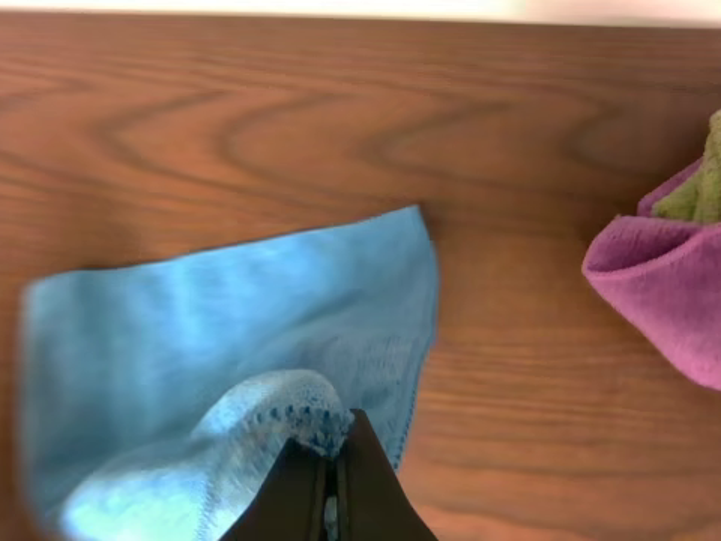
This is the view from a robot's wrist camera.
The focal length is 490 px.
Out of the surface at (290, 325) and the surface at (676, 245), the one further from the camera is the surface at (290, 325).
In the real scene, the surface at (2, 493) and the surface at (290, 325) are separated by 8.4 in, point to point.
Comparing how far the surface at (63, 262) and the surface at (628, 253) are from the camera, the farther is the surface at (63, 262).
The distance separating the surface at (117, 116) and the surface at (628, 253) is roughly 13.7 in.
From where the picture was taken, the surface at (559, 209) is about 12.8 in away.
The distance from the surface at (63, 262) to the surface at (676, 245) is 14.8 in.
